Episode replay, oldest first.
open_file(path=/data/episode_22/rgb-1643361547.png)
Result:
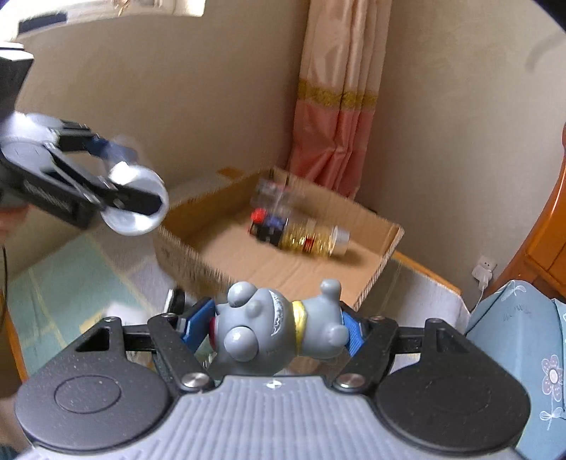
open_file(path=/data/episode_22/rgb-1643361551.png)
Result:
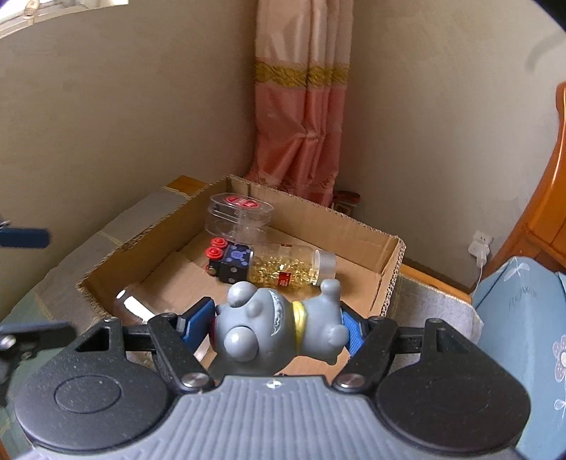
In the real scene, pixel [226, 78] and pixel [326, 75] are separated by 0.237 metres, point to point.
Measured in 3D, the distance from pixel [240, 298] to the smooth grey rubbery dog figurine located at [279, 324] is 0.021 metres.
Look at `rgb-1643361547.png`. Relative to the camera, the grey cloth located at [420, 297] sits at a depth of 0.350 metres.
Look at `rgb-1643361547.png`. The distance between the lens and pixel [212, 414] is 0.046 metres.
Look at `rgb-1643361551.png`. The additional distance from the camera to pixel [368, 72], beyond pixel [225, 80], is 0.147 metres.
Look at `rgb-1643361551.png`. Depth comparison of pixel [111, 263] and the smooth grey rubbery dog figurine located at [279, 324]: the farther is pixel [111, 263].
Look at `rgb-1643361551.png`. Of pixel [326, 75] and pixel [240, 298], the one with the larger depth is pixel [326, 75].
